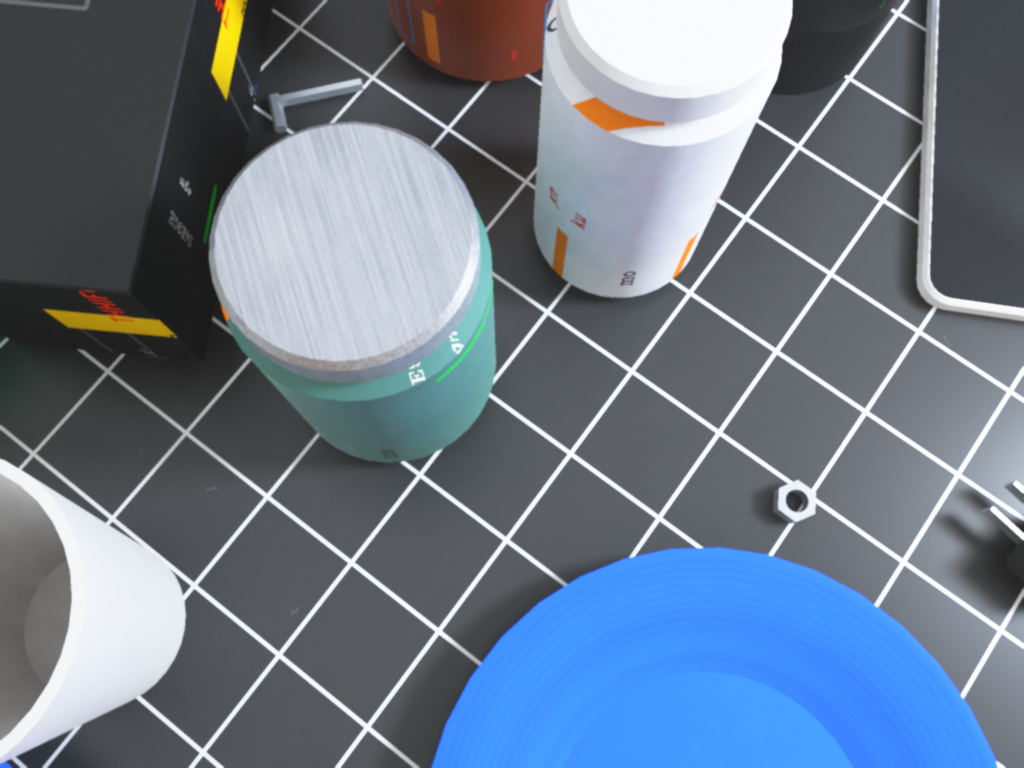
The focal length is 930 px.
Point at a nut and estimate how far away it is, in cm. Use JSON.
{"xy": [805, 497], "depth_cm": 32.8}
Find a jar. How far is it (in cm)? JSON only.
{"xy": [360, 287], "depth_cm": 23.2}
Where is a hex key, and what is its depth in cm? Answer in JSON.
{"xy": [307, 97], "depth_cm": 37.0}
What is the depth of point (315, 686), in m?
0.31
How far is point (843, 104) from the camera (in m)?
0.38
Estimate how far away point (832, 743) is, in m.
0.31
